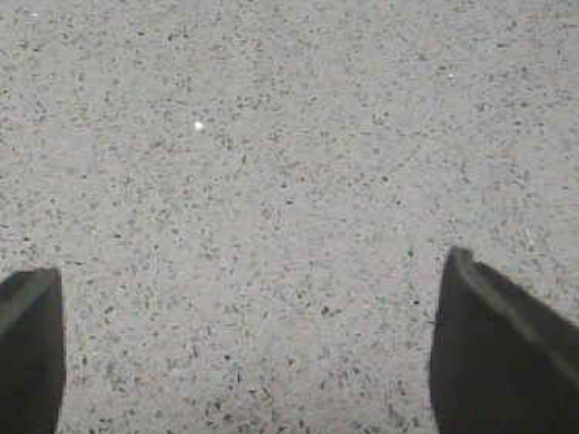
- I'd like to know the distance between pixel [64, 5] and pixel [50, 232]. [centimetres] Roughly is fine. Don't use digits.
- Twelve centimetres.
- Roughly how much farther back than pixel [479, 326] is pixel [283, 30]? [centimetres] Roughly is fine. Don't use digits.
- Twenty-four centimetres.
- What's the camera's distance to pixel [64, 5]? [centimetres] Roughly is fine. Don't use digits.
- Thirty-four centimetres.
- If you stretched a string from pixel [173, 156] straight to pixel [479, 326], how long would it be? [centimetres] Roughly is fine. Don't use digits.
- Twenty-two centimetres.
